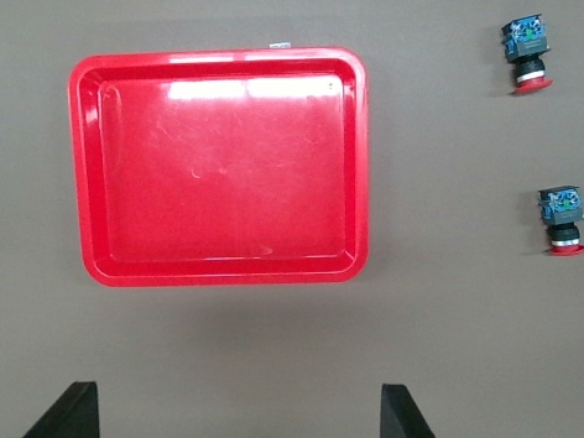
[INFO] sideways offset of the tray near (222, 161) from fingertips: 4.8 centimetres to the left
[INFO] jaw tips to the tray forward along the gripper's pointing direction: 41.3 centimetres
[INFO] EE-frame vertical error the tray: 8.8 centimetres up
